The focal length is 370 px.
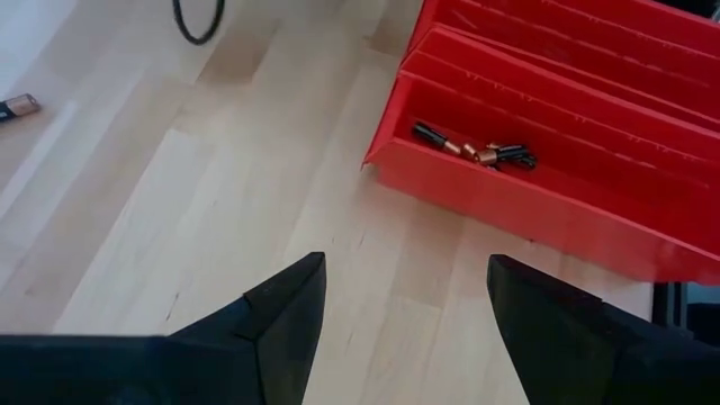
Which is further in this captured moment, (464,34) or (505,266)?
(464,34)

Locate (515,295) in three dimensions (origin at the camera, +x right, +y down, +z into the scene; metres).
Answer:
(0.036, 0.021, 0.085)

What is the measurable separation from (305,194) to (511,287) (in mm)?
254

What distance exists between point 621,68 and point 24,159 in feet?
1.812

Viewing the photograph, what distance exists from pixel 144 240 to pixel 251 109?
148 millimetres

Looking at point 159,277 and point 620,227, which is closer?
point 620,227

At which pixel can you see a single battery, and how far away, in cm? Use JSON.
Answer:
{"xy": [17, 107], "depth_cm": 30.7}

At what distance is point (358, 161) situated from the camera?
34.0cm

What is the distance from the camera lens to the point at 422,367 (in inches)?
11.46

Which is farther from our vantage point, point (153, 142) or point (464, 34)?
point (153, 142)

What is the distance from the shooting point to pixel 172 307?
0.284 metres

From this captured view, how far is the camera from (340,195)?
0.327 metres

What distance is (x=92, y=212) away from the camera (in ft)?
0.980

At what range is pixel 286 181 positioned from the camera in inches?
12.82

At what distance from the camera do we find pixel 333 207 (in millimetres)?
323

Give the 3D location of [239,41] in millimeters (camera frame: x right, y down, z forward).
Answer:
(-125, -167, 365)

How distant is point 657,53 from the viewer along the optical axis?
334 millimetres

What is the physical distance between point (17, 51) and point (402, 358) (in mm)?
442
